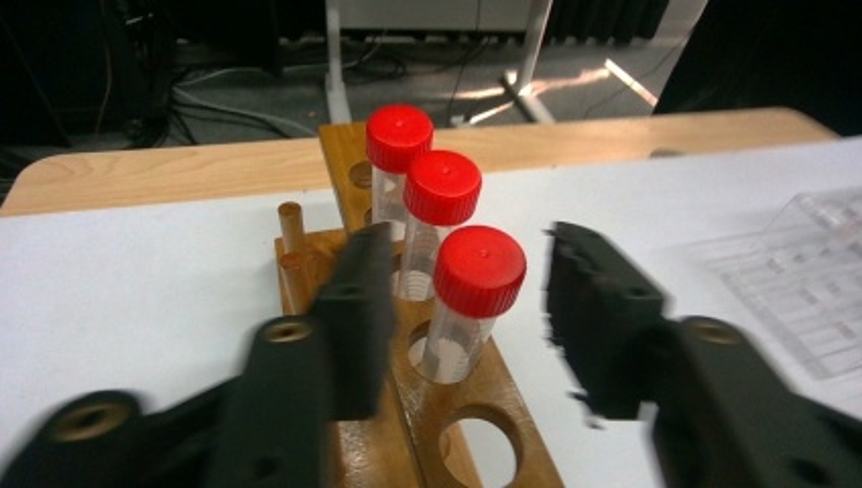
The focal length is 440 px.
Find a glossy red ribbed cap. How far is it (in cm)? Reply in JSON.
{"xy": [480, 269], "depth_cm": 8.2}
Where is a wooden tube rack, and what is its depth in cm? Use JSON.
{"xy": [393, 452], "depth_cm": 18.0}
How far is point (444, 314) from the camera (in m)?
0.092
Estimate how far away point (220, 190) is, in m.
0.333
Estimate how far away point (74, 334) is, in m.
0.219
